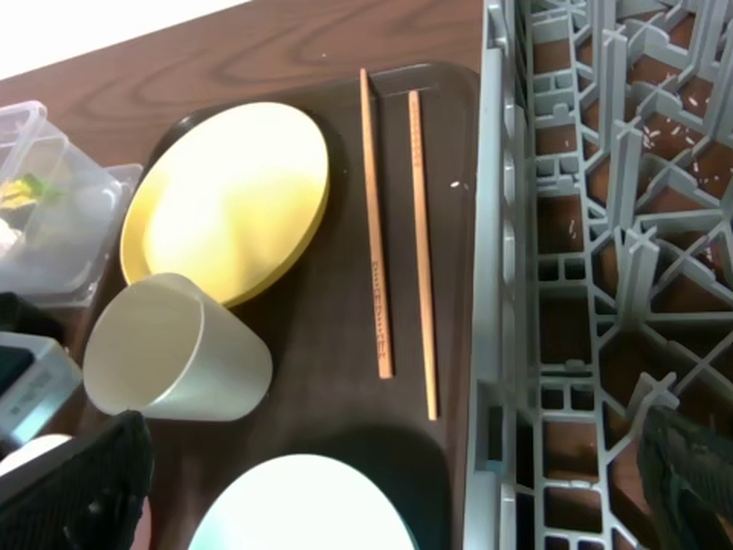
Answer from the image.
In this picture, how far from the camera is the cup at (161, 373)?

0.271 m

In this picture, how far from the camera is the yellow plate?

0.395 m

I'd like to know the width of the cup at (161, 373).

0.097 m

Can you measure the yellow plate at (228, 205) to the cup at (161, 373)?

0.165 m

